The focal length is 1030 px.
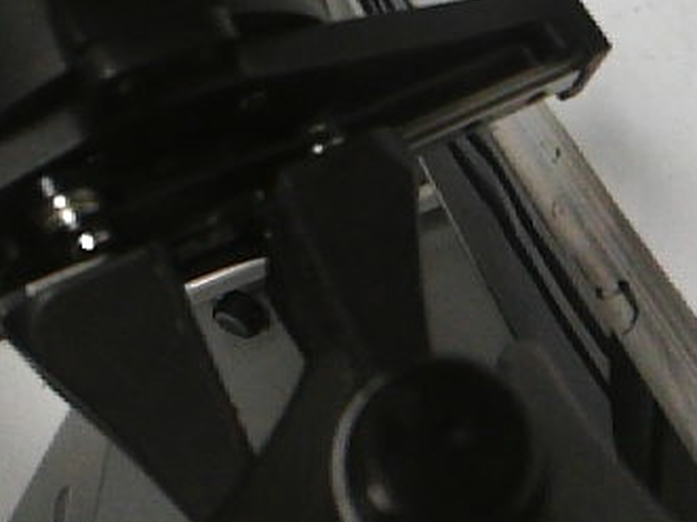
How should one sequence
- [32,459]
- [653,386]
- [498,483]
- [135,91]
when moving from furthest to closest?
[32,459]
[653,386]
[135,91]
[498,483]

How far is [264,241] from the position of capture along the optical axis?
0.533 feet

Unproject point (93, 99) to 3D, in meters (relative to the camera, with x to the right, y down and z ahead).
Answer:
(-0.033, -0.021, 0.136)

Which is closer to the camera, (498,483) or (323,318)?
(498,483)

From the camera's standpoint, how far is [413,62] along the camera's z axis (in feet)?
0.510

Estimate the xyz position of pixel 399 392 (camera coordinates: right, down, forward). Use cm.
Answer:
(0.4, 1.0, 7.9)

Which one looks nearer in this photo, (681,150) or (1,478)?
(681,150)

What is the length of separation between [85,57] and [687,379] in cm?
17.5

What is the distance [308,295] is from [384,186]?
19 mm

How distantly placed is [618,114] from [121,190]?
181 mm

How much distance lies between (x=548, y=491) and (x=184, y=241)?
8.6cm

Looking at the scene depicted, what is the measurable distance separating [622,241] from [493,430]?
211 millimetres

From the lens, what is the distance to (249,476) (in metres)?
0.088

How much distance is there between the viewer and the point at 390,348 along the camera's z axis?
14.3cm

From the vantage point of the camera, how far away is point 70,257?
0.470 feet

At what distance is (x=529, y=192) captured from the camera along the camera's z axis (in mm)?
306

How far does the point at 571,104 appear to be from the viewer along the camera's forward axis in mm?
301

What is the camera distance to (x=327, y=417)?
9.7 cm

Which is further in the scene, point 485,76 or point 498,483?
point 485,76

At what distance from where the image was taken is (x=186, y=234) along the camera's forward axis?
0.154 m

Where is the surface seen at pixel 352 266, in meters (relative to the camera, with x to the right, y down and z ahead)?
(0.001, 0.001, 0.145)

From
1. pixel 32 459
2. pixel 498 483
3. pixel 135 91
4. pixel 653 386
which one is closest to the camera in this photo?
pixel 498 483
